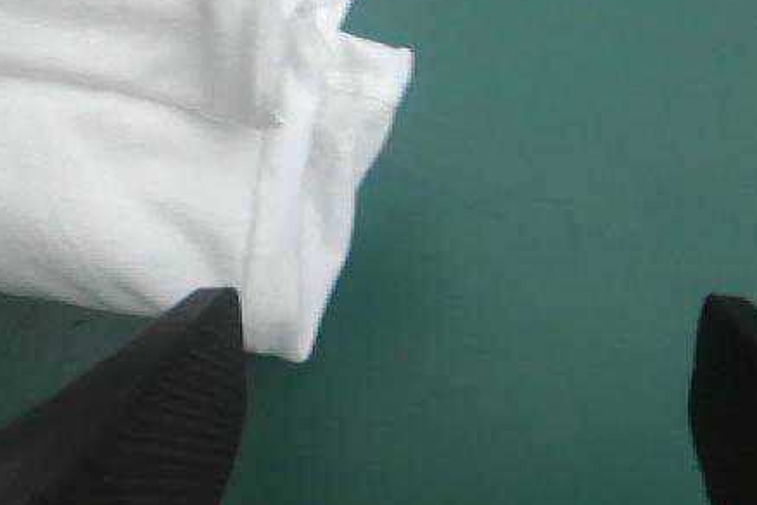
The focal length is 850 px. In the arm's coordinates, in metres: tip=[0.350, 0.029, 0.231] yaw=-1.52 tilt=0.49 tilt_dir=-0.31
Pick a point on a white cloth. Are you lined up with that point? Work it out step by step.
White cloth: at (73, 180)
Where the gripper would land: (373, 270)
Offset right in the image ≈ -0.083 m
Offset up in the image ≈ 0.025 m
Image right, in the arm's axes = (cos(yaw), sin(yaw)) = (cos(-1.52), sin(-1.52)) = (0.051, -0.999)
Image up, in the arm's axes = (-sin(yaw), cos(yaw)) = (0.999, 0.051)
Move = offset right × image right + offset up × image up = -0.083 × (0.051, -0.999) + 0.025 × (0.999, 0.051) = (0.021, 0.084) m
Target = tip + move = (0.350, 0.029) + (0.021, 0.084) = (0.371, 0.113) m
Length of the move = √(0.021² + 0.084²) = 0.087 m
Lined up (within 0.02 m)? 0.087 ≥ 0.02, so no
